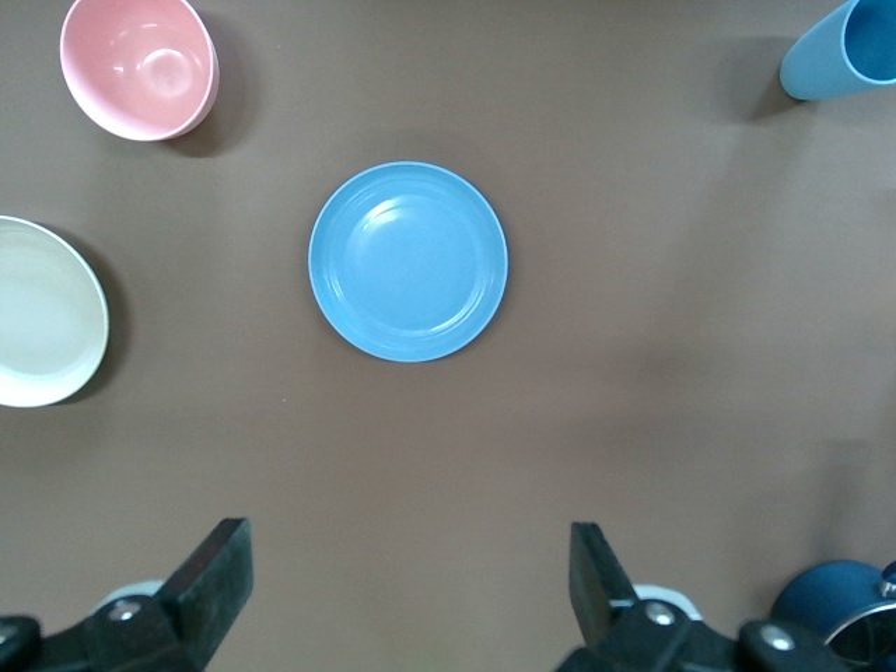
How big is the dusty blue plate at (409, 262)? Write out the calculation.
Physical span ≈ 20.1 cm
Edges: (408, 161), (408, 361)
Apparent span = 361 - 161 = 200 px
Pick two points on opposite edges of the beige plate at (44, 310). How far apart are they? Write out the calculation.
Physical span ≈ 17.9 cm
Edges: (54, 233), (54, 403)
Apparent span = 403 - 233 = 170 px
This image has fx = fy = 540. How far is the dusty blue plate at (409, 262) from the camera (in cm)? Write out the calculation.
Distance = focal length · physical span / apparent span = 540 · 20.1 / 200 = 54.3 cm
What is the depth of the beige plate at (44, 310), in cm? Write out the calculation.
Distance = focal length · physical span / apparent span = 540 · 17.9 / 170 = 56.9 cm
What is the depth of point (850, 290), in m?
0.568
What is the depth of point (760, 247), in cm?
55.9
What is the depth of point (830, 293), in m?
0.568
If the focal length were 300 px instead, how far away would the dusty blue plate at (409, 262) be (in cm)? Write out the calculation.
Distance = focal length · physical span / apparent span = 300 · 20.1 / 200 = 30.1 cm
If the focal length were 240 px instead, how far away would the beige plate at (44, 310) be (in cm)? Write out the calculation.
Distance = focal length · physical span / apparent span = 240 · 17.9 / 170 = 25.3 cm
